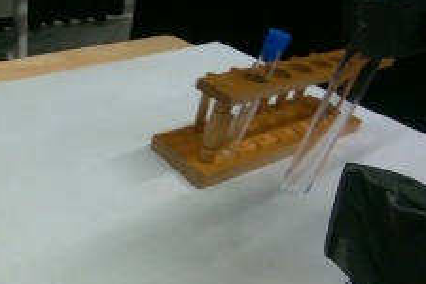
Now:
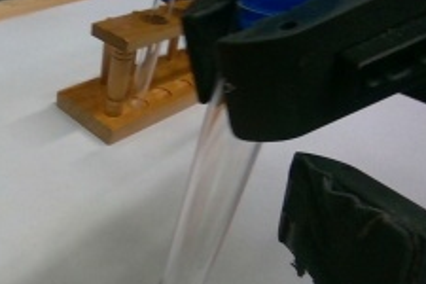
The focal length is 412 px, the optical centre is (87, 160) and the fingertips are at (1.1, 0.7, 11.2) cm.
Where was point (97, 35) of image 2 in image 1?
[201, 88]
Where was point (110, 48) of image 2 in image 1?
[210, 100]
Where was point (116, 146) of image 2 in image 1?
[206, 191]
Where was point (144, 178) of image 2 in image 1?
[233, 225]
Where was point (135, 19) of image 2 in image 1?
[237, 77]
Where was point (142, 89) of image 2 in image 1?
[235, 141]
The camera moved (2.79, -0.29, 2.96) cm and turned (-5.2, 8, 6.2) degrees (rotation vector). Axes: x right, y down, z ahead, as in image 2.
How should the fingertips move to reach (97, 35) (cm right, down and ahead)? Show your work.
Same point in image 1: (201, 88)
Lens distortion: small
Corrected for the turn = (201, 88) rotated by (5.2, -8, -6.2) degrees = (132, 42)
Disparity in x = 132 - 97 = 35 px
Pixels from centre = 132 - 87 = 45 px
Depth = (focal length * move right - pixels from centre * move ahead) / disparity = (412 * 2.79 - 45 * 2.96) / 35 = (1149.48 - 133.2) / 35 = 1016.28 / 35 = 29.0 cm
Right of the camera = (x - centre x) * depth / focal length = (97 - 87) * 29.0 / 412 = 0.7 cm
Down from the camera = (y - centre y) * depth / focal length = (35 - 160) * 29.0 / 412 = -8.8 cm
Offset = (right, down, depth) - fingertips = (0.7, -8.8, 29.0) - (1.1, 0.7, 11.2) = (-0.4, -9.5, 17.8) cm
If I closed now, would that point be between the fingertips? no
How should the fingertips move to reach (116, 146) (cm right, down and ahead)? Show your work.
Same point in image 1: (206, 191)
Lens distortion: small
Corrected for the turn = (206, 191) rotated by (5.2, -8, -6.2) degrees = (146, 144)
Disparity in x = 146 - 116 = 30 px
Pixels from centre = 146 - 87 = 59 px
Depth = (focal length * move right - pixels from centre * move ahead) / disparity = (412 * 2.79 - 59 * 2.96) / 30 = (1149.48 - 174.64) / 30 = 974.84 / 30 = 32.5 cm
Right of the camera = (x - centre x) * depth / focal length = (116 - 87) * 32.5 / 412 = 2.3 cm
Down from the camera = (y - centre y) * depth / focal length = (146 - 160) * 32.5 / 412 = -1.1 cm
Offset = (right, down, depth) - fingertips = (2.3, -1.1, 32.5) - (1.1, 0.7, 11.2) = (1.2, -1.8, 21.3) cm
If I closed now, would that point be between the fingertips? no
